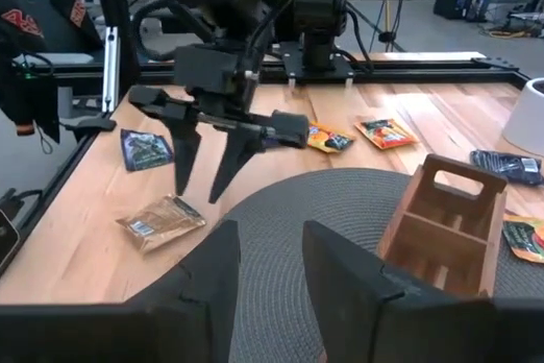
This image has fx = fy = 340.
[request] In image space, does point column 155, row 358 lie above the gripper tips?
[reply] No.
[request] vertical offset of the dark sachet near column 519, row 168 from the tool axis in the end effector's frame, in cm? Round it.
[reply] The up/down offset of the dark sachet near column 519, row 168 from the tool axis, in the gripper's own frame, is 8 cm down.
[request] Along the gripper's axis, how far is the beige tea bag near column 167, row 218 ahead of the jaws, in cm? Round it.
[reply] 22 cm ahead.
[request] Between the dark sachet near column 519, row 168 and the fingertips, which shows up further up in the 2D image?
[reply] The dark sachet near column 519, row 168 is further up in the 2D image.
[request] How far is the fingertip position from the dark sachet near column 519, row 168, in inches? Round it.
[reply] About 17 in straight-line.
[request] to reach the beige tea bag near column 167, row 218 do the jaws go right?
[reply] no
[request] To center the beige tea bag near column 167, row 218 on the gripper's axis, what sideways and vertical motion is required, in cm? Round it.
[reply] Move the gripper 9 cm left and 11 cm down.
